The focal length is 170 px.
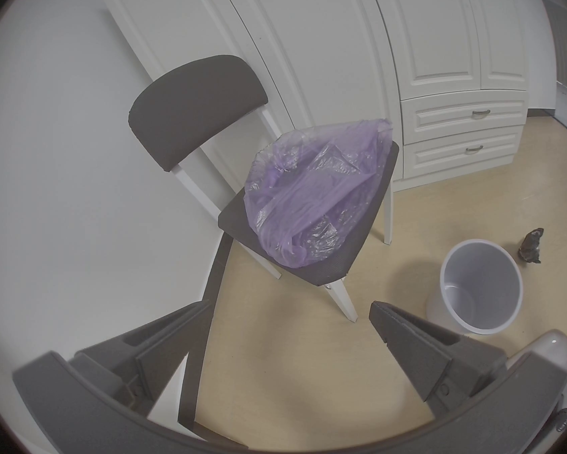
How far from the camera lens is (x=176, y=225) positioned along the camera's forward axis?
741mm

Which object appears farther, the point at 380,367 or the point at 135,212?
the point at 135,212

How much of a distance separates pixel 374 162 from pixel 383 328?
281mm

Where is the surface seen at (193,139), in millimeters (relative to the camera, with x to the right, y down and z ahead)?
(-221, -210, 368)

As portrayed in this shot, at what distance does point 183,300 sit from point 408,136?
116.5cm

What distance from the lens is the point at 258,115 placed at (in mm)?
513

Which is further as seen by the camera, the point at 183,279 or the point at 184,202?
the point at 184,202

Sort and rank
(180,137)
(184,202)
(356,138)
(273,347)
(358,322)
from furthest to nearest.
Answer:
(184,202) → (273,347) → (358,322) → (180,137) → (356,138)

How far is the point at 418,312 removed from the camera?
442 mm

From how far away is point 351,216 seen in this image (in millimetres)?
235

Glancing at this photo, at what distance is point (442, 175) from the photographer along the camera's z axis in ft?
2.116

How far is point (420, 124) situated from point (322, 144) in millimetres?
524

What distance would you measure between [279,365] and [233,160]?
0.830m

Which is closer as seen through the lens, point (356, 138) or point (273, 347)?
point (356, 138)

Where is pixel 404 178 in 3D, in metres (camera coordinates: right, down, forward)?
(0.564, -0.224, 0.691)

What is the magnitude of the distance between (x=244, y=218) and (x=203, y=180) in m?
0.695

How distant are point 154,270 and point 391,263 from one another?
0.926 metres

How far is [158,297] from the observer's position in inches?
22.82

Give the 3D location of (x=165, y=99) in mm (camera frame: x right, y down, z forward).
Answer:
(-276, -289, 296)

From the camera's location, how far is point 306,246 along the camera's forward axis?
206mm

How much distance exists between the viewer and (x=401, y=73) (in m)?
0.371

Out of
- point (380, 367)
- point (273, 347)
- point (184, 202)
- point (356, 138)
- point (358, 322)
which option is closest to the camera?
point (356, 138)

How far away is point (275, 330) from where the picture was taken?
0.627 metres
